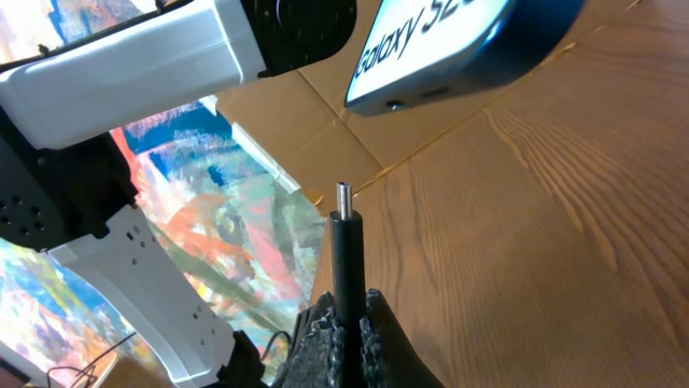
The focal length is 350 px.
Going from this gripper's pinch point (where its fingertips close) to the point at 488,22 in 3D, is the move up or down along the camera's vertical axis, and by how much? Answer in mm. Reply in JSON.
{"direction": "up", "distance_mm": 54}

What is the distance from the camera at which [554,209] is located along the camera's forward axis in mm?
425

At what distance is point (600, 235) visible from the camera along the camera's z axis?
36.0 cm

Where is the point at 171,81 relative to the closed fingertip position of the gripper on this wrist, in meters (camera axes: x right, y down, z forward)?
(-0.107, -0.105, 0.124)

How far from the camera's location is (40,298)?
1.237m

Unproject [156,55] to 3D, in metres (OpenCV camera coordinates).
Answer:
(-0.112, -0.083, 0.211)

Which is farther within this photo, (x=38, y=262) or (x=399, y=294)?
(x=38, y=262)

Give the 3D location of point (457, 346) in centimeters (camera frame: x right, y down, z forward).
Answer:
(12.7, 16.9, 38.2)

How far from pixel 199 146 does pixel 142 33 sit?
737mm

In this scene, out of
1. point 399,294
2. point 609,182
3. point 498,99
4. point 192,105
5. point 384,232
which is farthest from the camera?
point 192,105

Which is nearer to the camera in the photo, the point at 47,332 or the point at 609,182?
the point at 609,182

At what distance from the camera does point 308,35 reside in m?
0.203

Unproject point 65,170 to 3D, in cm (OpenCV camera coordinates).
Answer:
(-20.5, -1.6, 25.7)

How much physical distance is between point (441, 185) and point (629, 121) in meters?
0.285

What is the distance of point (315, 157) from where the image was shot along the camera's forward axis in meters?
0.885

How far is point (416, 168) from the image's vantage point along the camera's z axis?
30.37 inches

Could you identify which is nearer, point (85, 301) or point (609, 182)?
point (609, 182)

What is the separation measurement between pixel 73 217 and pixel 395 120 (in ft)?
2.198

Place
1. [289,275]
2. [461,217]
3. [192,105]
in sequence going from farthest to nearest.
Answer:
[289,275] → [192,105] → [461,217]

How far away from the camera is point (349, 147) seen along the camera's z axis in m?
0.860

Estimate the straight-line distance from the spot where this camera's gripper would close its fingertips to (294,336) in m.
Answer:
0.523

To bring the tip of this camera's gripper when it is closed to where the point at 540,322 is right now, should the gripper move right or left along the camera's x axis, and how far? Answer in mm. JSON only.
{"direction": "right", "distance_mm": 194}

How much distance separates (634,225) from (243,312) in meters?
1.106

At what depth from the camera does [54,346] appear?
135.9 centimetres

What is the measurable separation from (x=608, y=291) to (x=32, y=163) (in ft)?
1.555

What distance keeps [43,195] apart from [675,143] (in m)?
0.591

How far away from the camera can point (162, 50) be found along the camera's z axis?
0.687 feet
